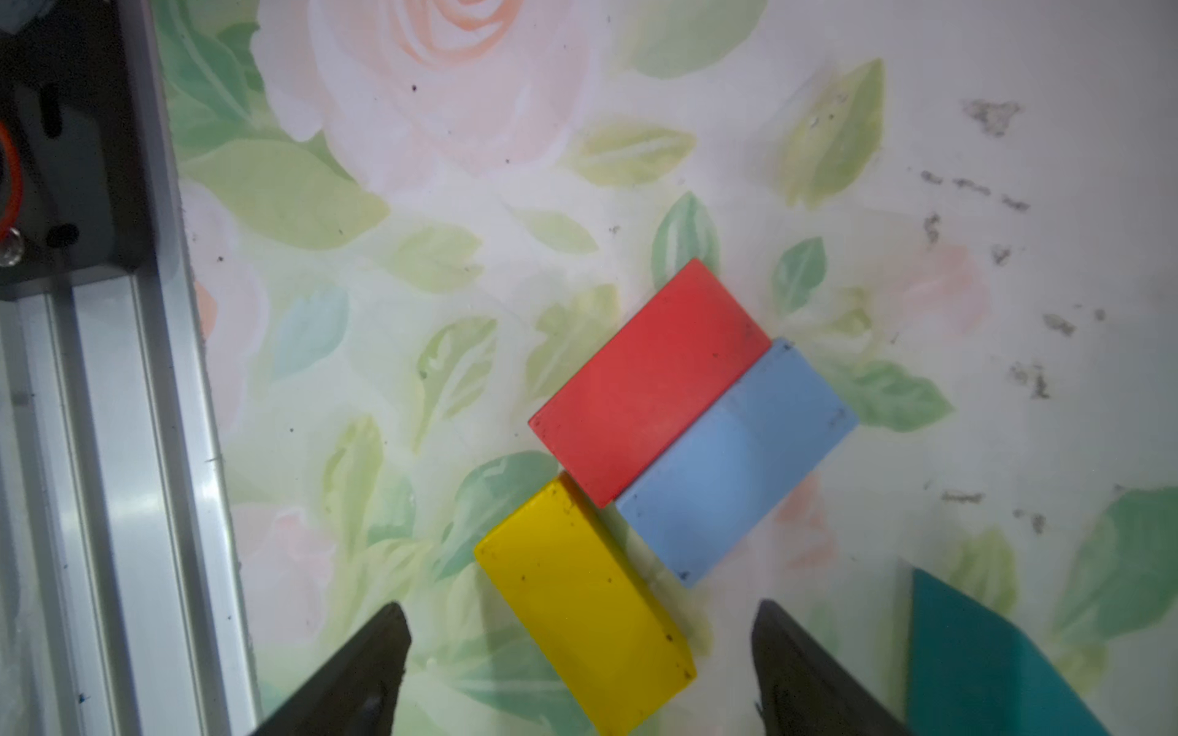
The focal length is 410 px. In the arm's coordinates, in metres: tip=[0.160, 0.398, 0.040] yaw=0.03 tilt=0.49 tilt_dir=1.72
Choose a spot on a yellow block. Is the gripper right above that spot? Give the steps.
Yellow block: at (611, 642)
Going straight down, the gripper lands at: (583, 592)
Offset right in the picture: about 0.007 m
Offset up in the picture: about -0.011 m
Picture right, in the arm's axes = (cos(yaw), sin(yaw)) = (cos(0.03), sin(0.03)) = (1.000, 0.030)
Picture up, in the arm's axes = (-sin(yaw), cos(yaw)) = (-0.030, 1.000)
Move = offset right * picture right + offset up * picture up = 0.007 * (1.000, 0.030) + (-0.011) * (-0.030, 1.000) = (0.007, -0.011) m
New position = tip + move = (0.160, 0.398) + (0.007, -0.011) = (0.167, 0.387) m
Distance to move = sqrt(0.007^2 + (-0.011)^2) = 0.013 m
Lined up (within 0.02 m)? 0.013 < 0.02, so yes
